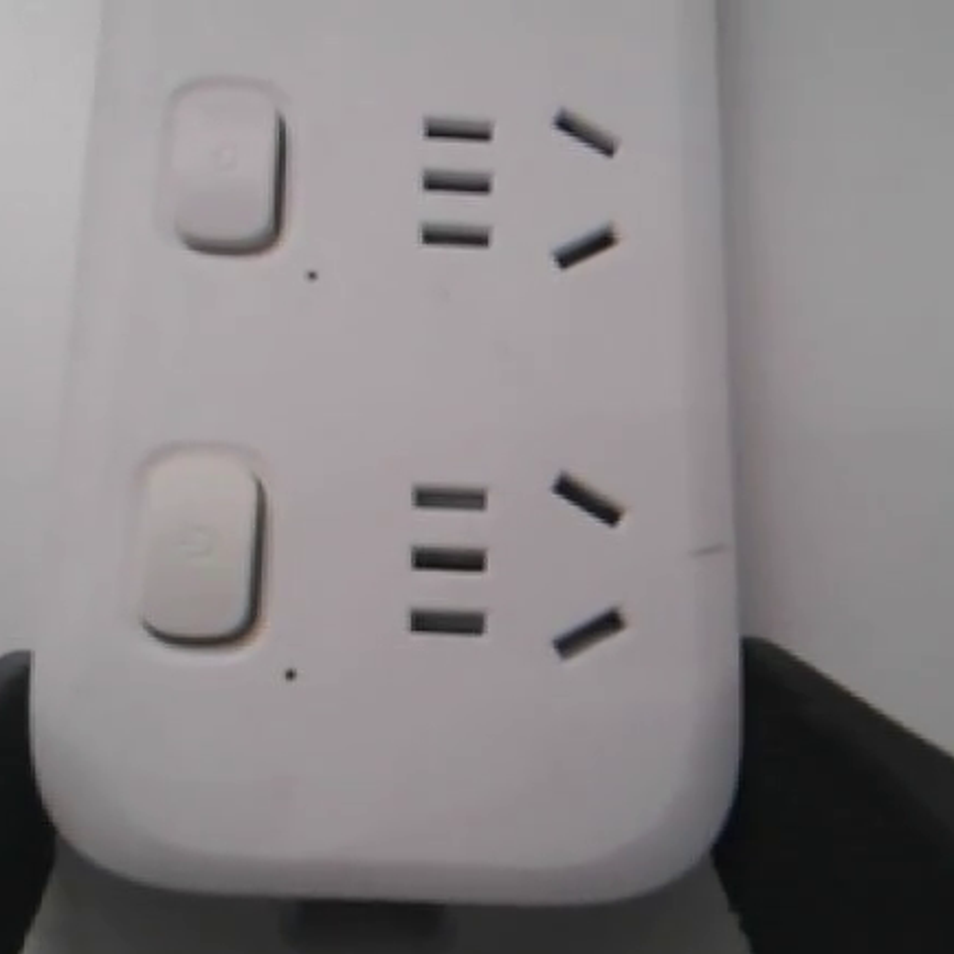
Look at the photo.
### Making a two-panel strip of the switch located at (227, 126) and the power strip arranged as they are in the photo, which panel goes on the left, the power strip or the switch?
The switch.

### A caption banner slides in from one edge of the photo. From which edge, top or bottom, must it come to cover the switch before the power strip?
Top.

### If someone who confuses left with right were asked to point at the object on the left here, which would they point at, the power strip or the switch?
The power strip.

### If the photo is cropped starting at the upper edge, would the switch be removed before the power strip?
Yes.

